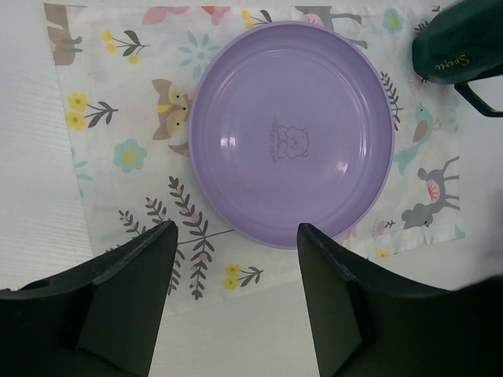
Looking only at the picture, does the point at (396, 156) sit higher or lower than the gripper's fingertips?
higher
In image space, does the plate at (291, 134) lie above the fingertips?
yes
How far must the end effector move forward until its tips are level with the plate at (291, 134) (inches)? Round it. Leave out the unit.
6
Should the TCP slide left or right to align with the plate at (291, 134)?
right
